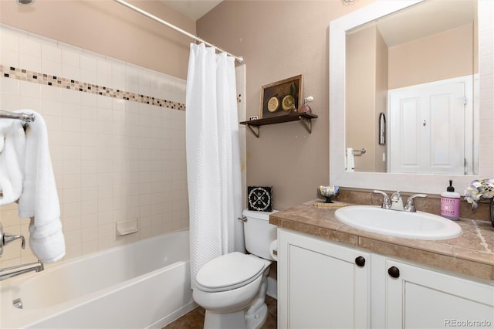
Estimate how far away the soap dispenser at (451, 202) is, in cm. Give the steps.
Edges: (450, 179), (450, 219)
Physical size ~ 17.9 cm
Size in the image = 219 - 179 = 40 px
Focal length ~ 220 px
Distance = focal length * physical size / size in the image = 220 * 17.9 / 40 = 98.4 cm
